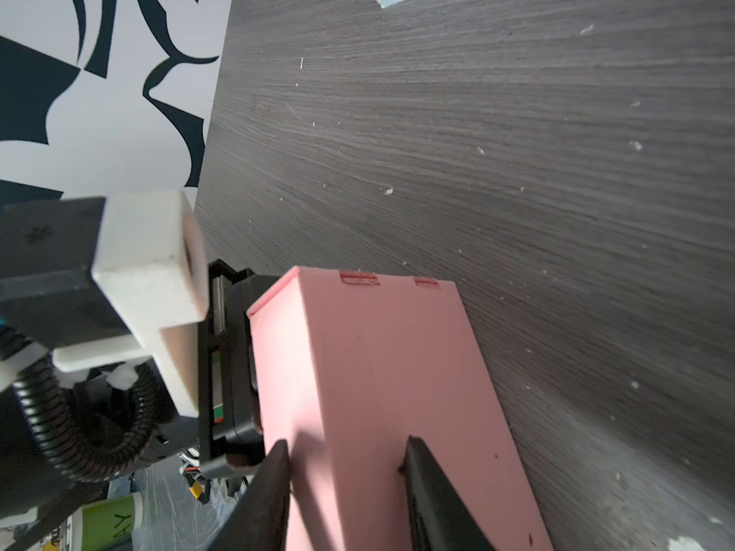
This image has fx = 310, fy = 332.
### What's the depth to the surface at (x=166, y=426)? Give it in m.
0.147

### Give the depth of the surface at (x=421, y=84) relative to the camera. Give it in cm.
19.3

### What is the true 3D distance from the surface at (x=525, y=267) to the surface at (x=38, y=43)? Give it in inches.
24.2

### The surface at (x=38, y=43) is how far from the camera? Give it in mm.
375

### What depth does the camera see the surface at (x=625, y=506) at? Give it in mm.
118

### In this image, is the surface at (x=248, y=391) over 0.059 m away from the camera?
Yes

